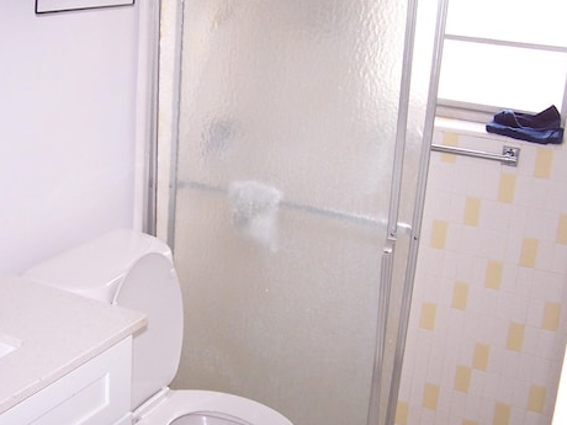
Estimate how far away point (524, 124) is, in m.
2.78
